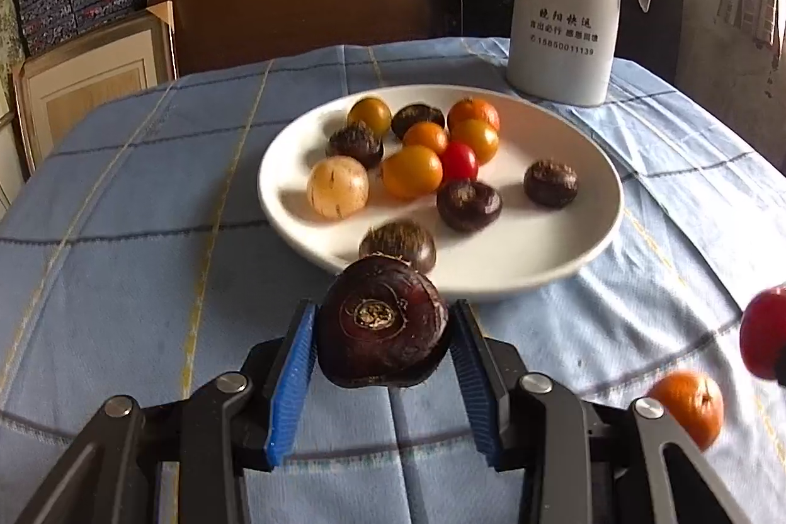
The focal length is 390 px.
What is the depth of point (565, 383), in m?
0.17
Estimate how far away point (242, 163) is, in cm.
33.0
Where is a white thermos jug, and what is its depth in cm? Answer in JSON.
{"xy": [564, 29], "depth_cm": 36.7}
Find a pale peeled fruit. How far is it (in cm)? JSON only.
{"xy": [337, 185], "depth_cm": 23.8}
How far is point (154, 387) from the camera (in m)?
0.17
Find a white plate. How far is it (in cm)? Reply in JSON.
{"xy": [533, 245], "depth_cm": 23.2}
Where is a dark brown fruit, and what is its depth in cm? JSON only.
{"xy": [382, 318], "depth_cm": 11.1}
